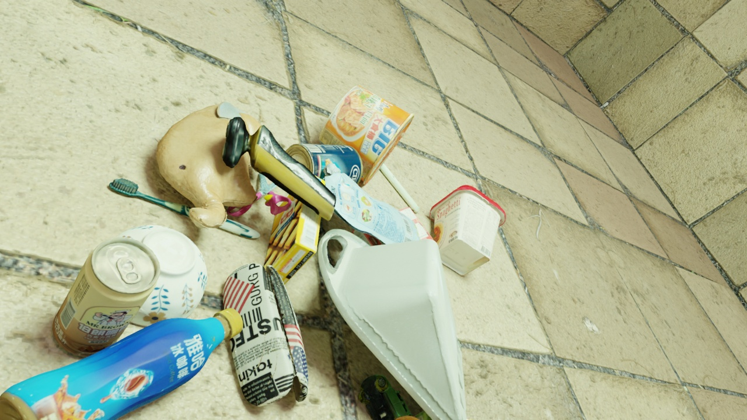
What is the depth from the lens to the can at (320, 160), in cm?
83.7
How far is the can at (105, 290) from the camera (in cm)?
47.1
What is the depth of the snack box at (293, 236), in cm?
70.4
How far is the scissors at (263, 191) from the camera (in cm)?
73.9
